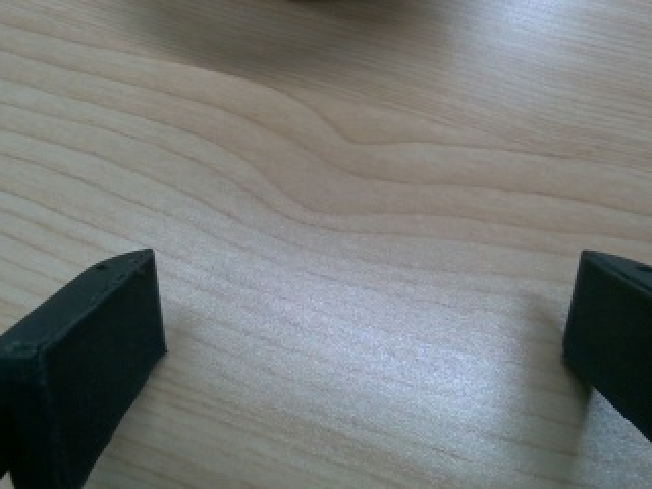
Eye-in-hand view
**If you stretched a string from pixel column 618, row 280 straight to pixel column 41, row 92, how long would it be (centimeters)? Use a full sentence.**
The distance from pixel column 618, row 280 to pixel column 41, row 92 is 15.7 cm.

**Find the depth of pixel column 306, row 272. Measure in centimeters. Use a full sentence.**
Pixel column 306, row 272 lies at roughly 10.7 cm from the camera.

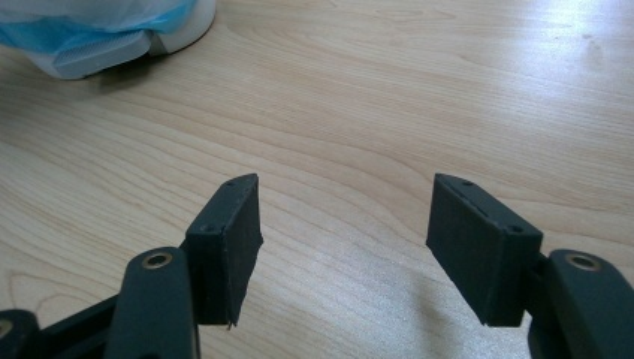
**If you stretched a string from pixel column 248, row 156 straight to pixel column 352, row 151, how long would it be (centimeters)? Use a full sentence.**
The distance from pixel column 248, row 156 to pixel column 352, row 151 is 5.8 cm.

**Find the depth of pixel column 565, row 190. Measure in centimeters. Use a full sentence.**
Pixel column 565, row 190 lies at roughly 14.0 cm from the camera.

